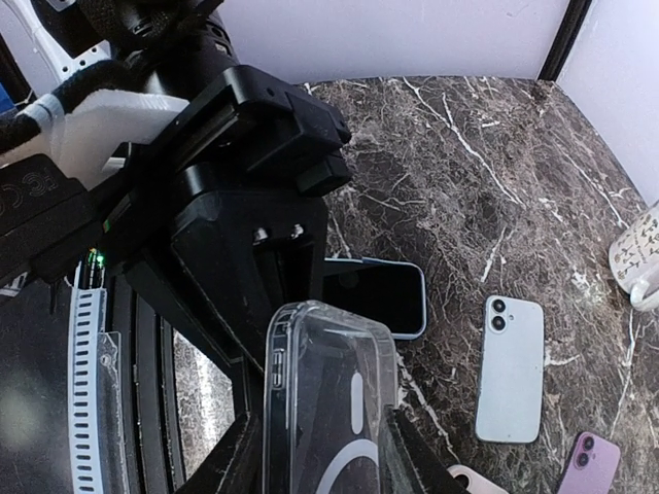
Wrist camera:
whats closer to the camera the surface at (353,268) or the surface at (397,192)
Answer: The surface at (353,268).
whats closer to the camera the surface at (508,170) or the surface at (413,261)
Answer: The surface at (413,261).
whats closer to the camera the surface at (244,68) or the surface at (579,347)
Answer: The surface at (244,68).
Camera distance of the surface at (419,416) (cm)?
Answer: About 28 centimeters.
